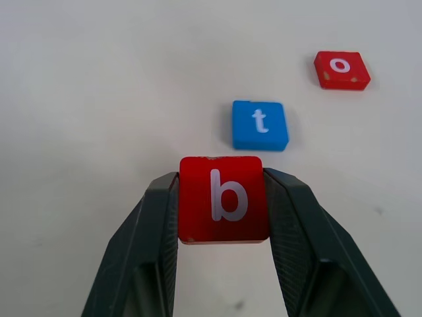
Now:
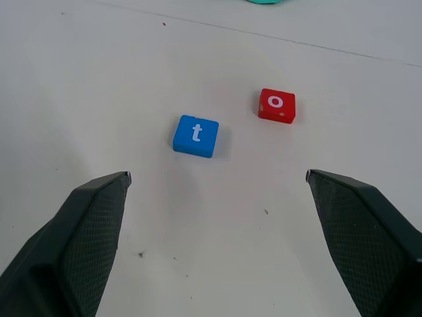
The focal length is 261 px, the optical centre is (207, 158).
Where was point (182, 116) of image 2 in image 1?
[234, 102]
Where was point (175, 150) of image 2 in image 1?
[236, 148]
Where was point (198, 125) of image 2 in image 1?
[258, 110]
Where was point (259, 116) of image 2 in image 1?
[322, 86]
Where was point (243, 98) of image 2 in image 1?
[295, 67]
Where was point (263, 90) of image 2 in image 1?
[319, 53]
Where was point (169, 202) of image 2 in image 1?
hidden
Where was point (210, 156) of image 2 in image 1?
[283, 148]
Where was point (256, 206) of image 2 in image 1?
[365, 206]
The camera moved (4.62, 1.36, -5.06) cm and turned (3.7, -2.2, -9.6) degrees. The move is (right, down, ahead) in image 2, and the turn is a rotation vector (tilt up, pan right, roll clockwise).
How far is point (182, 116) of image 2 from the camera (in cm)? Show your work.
Same point in image 1: (234, 102)
Lens distortion: small
With the camera's turn undone = (234, 102) rotated by (-3.7, 2.2, 9.6) degrees = (251, 125)
Parallax in x = 251 - 182 = 69 px
Pixels from centre = 251 - 207 = 44 px
Depth = (focal length * move right - pixels from centre * move ahead) / parallax = (261 * 4.62 - 44 * (-5.06)) / 69 = (1205.82 - (-222.64)) / 69 = 1428.46 / 69 = 20.7 cm
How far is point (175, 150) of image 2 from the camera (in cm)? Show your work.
Same point in image 1: (236, 148)
Lens distortion: small
With the camera's turn undone = (236, 148) rotated by (-3.7, 2.2, 9.6) degrees = (246, 171)
Parallax in x = 246 - 175 = 71 px
Pixels from centre = 246 - 207 = 39 px
Depth = (focal length * move right - pixels from centre * move ahead) / parallax = (261 * 4.62 - 39 * (-5.06)) / 71 = (1205.82 - (-197.34)) / 71 = 1403.16 / 71 = 19.8 cm
